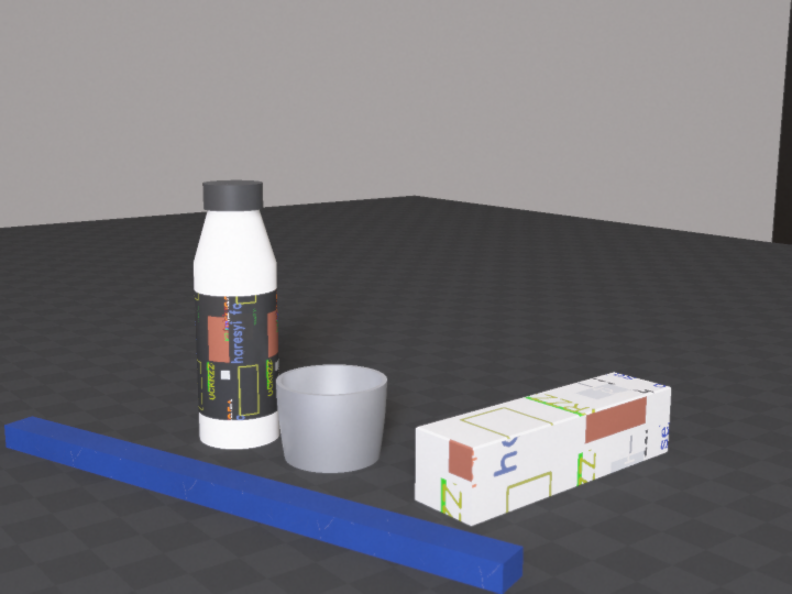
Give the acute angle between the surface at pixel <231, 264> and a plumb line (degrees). About 16 degrees
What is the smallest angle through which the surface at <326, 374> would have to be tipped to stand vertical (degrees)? About 2 degrees
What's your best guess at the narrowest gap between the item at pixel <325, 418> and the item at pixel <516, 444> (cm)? About 4 centimeters
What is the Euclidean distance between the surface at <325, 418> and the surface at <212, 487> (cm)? About 6 centimeters
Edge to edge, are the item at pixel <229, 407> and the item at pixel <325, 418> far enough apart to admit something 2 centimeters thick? No
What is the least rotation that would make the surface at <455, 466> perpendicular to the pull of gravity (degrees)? About 90 degrees
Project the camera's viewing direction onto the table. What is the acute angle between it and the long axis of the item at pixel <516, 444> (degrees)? About 50 degrees
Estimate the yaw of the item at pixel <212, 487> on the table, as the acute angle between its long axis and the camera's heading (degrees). About 58 degrees
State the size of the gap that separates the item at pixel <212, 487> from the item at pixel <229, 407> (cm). About 4 centimeters
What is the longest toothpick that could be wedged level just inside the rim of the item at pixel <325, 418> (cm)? About 5 centimeters
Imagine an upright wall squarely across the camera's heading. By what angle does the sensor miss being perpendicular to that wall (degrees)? About 78 degrees
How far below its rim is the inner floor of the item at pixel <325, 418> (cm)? About 3 centimeters
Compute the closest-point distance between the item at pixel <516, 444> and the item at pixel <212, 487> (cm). About 3 centimeters
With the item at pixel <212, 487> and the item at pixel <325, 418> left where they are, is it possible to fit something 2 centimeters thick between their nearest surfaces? Yes
